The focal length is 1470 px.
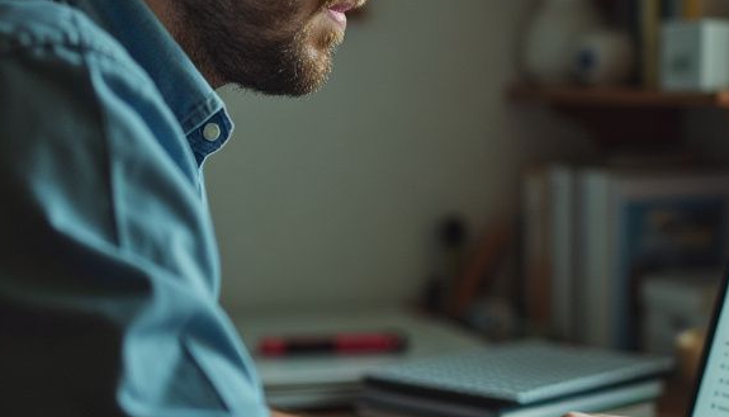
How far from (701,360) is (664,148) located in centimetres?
113

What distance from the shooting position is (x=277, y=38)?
1.15 metres

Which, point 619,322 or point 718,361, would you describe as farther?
point 619,322

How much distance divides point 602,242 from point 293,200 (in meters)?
0.54

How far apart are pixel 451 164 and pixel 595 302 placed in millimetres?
420

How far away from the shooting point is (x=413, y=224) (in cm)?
245

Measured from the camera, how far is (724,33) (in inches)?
73.7

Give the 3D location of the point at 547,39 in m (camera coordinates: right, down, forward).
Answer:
(0.29, -0.27, 2.31)

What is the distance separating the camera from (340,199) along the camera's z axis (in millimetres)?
2414

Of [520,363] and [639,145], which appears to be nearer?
[520,363]

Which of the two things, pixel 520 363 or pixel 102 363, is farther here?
pixel 520 363

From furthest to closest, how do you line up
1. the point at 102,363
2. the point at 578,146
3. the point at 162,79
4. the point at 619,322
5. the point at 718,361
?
the point at 578,146 > the point at 619,322 > the point at 718,361 > the point at 162,79 > the point at 102,363

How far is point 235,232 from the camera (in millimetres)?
2382

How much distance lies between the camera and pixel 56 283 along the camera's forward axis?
2.46 ft

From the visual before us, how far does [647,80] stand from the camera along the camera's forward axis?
6.99ft

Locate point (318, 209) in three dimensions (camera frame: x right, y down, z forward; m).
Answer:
(-0.07, 0.00, 2.41)

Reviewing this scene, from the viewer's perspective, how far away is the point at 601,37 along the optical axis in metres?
2.18

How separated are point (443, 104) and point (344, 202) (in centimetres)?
23

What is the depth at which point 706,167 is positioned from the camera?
2189 mm

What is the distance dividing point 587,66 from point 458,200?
38cm

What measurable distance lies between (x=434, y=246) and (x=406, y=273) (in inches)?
2.5

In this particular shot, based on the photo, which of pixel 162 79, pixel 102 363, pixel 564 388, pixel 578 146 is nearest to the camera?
pixel 102 363

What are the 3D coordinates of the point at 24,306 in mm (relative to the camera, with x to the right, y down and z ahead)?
(-166, 48, 748)
